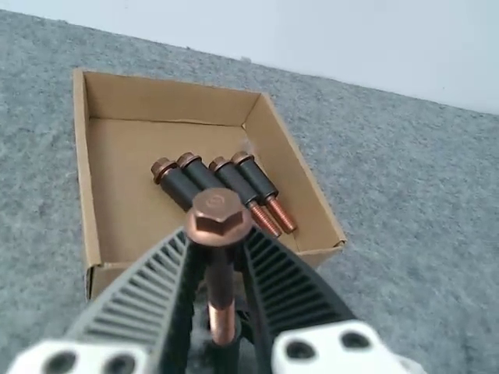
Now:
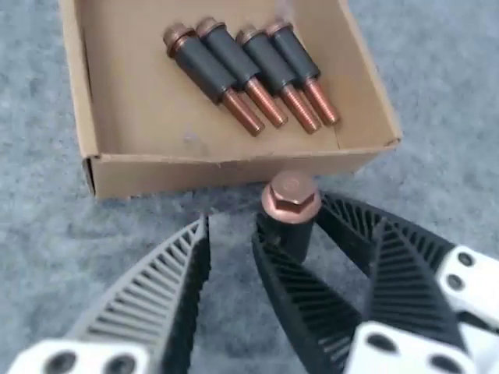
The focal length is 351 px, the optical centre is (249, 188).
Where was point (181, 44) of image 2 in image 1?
[165, 173]
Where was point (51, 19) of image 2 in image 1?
[60, 157]
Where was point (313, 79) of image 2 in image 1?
[273, 196]
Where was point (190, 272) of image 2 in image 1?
on the gripper
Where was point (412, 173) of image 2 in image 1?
[363, 270]
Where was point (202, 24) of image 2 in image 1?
[182, 157]
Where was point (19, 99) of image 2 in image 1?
[29, 221]
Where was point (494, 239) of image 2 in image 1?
[443, 325]
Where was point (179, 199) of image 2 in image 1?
hidden
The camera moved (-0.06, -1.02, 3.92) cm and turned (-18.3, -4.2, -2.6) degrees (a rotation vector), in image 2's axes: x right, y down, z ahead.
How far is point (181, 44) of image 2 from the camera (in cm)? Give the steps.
Same point in image 1: (165, 173)
Lens distortion: small
Without the rotation = (165, 173) rotated by (18.3, 4.2, 2.6) degrees = (191, 53)
Parallax in x = 191 - 181 = 10 px
Pixels from centre = 191 - 249 = -58 px
Depth = (focal length * move right - pixels from centre * move ahead) / parallax = (351 * (-0.06) - (-58) * 3.92) / 10 = (-21.06 - (-227.36)) / 10 = 206.3 / 10 = 20.6 cm
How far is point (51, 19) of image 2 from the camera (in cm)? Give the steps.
Same point in image 1: (60, 157)
Lens distortion: small
Without the rotation = (60, 157) rotated by (18.3, 4.2, 2.6) degrees = (82, 31)
Parallax in x = 82 - 51 = 31 px
Pixels from centre = 82 - 249 = -167 px
Depth = (focal length * move right - pixels from centre * move ahead) / parallax = (351 * (-0.06) - (-167) * 3.92) / 31 = (-21.06 - (-654.64)) / 31 = 633.58 / 31 = 20.4 cm
